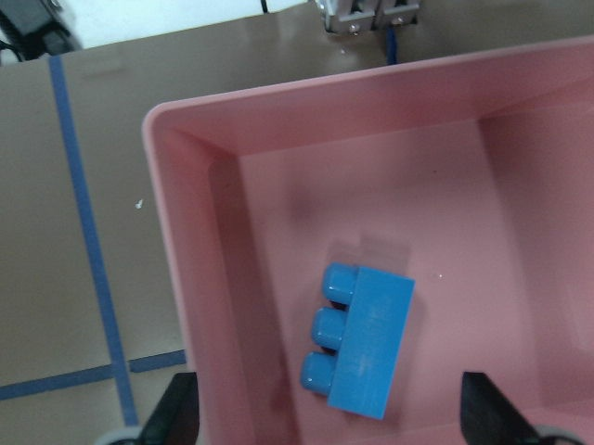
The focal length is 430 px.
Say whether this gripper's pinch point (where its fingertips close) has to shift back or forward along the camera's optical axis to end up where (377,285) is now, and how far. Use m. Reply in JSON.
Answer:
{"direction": "forward", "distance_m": 0.128}

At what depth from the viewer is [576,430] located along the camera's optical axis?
32.3 cm

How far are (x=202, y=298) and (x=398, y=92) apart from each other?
0.168 metres

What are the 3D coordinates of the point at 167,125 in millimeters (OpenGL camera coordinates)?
(-74, 54, -239)

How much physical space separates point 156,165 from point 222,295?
11.1 cm

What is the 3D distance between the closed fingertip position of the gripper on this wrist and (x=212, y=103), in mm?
148

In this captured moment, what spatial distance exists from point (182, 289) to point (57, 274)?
0.156 m

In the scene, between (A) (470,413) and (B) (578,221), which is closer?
(A) (470,413)

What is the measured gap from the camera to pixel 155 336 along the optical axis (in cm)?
32.0

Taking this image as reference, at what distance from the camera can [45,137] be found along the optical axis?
0.324m

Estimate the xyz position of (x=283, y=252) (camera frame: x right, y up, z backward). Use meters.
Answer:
(-0.013, -0.023, -0.320)

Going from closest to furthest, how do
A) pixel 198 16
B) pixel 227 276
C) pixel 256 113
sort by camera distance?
pixel 256 113
pixel 227 276
pixel 198 16

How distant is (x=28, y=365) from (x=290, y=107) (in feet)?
0.892

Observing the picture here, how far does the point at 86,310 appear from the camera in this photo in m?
0.320

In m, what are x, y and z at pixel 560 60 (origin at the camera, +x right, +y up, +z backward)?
(0.150, 0.093, -0.248)

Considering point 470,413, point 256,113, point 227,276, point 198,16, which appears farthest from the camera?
point 198,16

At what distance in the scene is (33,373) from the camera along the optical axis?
0.318 meters

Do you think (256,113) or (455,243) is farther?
(455,243)

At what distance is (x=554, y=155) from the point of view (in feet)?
1.075

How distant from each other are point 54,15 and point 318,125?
0.281m

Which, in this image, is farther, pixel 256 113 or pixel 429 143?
pixel 429 143

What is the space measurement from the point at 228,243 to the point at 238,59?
141 mm

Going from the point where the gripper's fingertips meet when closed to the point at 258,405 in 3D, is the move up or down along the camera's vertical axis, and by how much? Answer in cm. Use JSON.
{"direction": "down", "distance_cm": 7.6}

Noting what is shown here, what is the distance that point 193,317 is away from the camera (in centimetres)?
23.0

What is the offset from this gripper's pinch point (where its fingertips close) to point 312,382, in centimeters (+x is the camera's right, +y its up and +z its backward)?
(-0.4, -5.2, -13.4)

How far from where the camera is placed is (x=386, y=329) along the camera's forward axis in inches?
11.25

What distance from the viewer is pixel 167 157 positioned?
24.7 cm
